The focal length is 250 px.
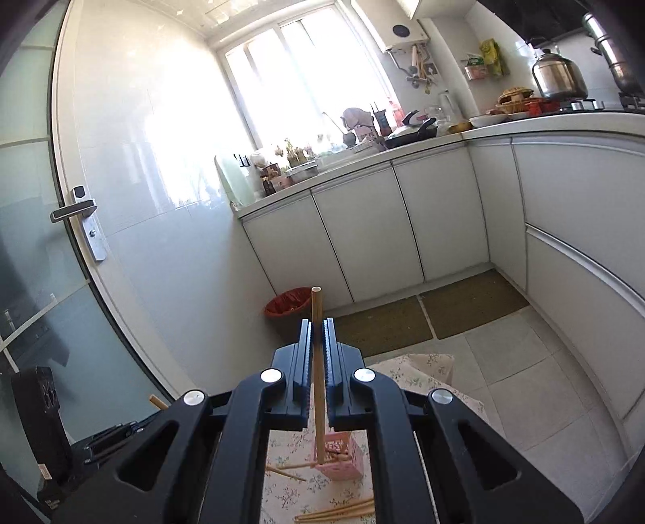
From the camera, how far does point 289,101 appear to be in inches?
60.56

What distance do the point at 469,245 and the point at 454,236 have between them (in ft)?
0.35

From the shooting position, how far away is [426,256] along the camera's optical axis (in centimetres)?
117.8

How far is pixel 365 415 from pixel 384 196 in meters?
1.13

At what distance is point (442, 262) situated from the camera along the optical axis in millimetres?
1180

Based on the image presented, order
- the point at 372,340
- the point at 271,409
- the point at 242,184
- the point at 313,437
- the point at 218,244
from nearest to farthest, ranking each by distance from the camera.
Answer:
the point at 271,409, the point at 313,437, the point at 218,244, the point at 372,340, the point at 242,184

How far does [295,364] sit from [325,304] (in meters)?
1.29

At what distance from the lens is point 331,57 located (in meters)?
1.35

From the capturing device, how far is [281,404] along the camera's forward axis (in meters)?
0.07

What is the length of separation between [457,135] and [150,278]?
134.1 cm

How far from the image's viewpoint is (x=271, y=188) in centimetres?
159.2

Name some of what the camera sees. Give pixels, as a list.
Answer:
- thinner chopstick (318, 375)

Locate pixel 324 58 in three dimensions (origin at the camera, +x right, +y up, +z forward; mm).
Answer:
(44, 1540, 1361)

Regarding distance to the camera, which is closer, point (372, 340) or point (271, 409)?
point (271, 409)

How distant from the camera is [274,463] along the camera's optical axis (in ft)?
1.46

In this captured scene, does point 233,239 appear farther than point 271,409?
Yes

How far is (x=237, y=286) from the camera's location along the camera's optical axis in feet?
3.47

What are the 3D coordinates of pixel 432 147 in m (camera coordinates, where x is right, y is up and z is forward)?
(0.525, 0.546, 0.961)
